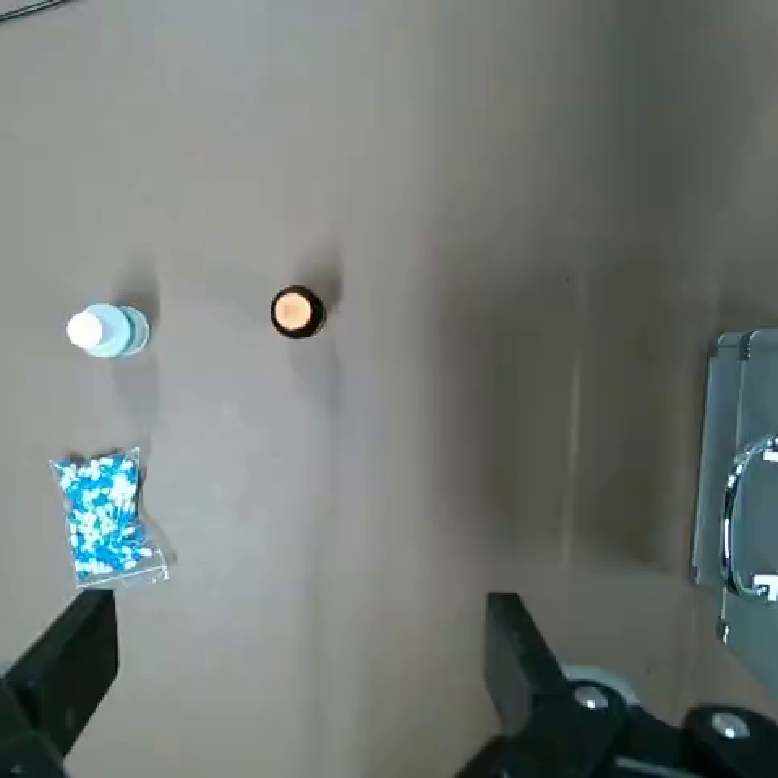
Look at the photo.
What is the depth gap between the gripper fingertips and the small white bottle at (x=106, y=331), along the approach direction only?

Roughly 37.3 cm

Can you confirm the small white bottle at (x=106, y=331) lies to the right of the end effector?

No

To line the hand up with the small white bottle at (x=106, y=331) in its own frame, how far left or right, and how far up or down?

19.1 cm to the left; 5.9 cm up

